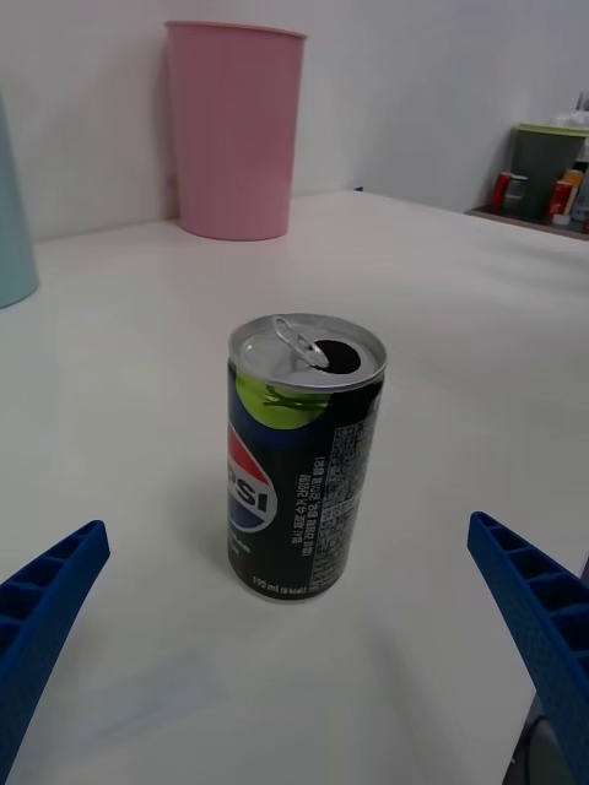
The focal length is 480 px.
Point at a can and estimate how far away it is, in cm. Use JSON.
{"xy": [303, 410], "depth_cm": 14.3}
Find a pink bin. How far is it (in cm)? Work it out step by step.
Position in the image: (233, 107)
Edges: (174, 127), (293, 137)
Size in the image = √((293 − 174)² + (137 − 127)²) = 119 px
Actual size ≈ 14.4 cm
Distance = focal length × actual size / size in the image = 480 × 14.4 / 119 = 58.1 cm
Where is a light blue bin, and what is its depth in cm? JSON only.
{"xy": [17, 263], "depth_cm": 41.2}
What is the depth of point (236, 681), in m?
0.168
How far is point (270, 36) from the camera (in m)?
0.505
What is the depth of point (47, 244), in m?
0.562
